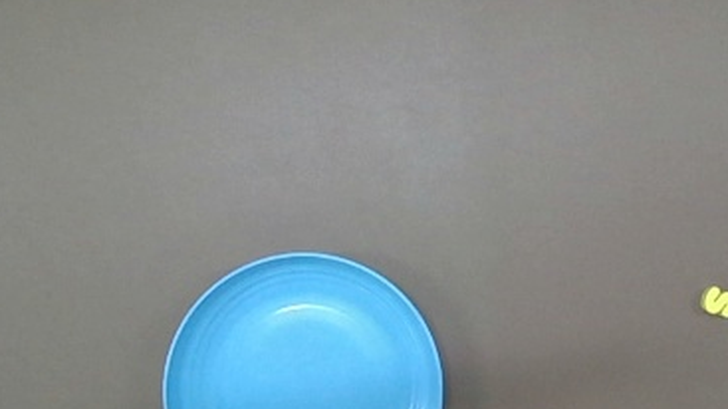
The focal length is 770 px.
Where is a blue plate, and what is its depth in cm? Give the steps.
Location: (302, 382)
Opposite edges: (165, 391), (441, 391)
Apparent size = 441 − 165 = 276 px
True size ≈ 19.7 cm
Depth = focal length × true size / apparent size = 770 × 19.7 / 276 = 55.0 cm
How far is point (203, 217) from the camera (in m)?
0.570
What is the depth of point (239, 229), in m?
0.571
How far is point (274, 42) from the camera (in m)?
0.574
